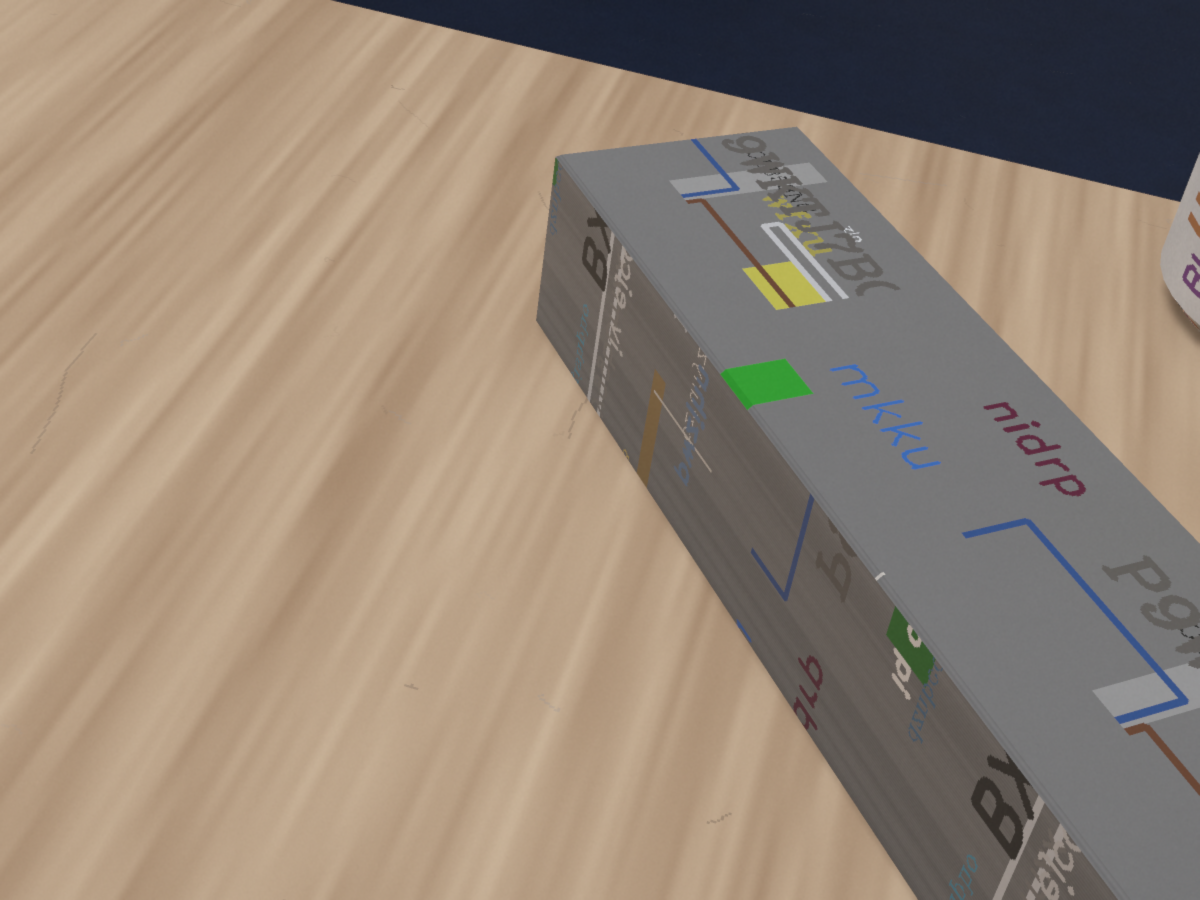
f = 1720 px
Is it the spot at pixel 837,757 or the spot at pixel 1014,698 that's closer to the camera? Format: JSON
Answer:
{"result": "spot at pixel 1014,698"}
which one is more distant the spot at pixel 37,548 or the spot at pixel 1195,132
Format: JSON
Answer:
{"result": "spot at pixel 1195,132"}
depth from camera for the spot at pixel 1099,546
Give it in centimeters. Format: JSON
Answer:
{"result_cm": 23.6}
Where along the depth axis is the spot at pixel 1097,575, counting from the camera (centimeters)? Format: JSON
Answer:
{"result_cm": 23.1}
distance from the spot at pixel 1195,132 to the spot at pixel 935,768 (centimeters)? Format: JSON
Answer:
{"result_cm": 200.1}
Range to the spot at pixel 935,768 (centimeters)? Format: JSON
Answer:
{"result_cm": 22.1}
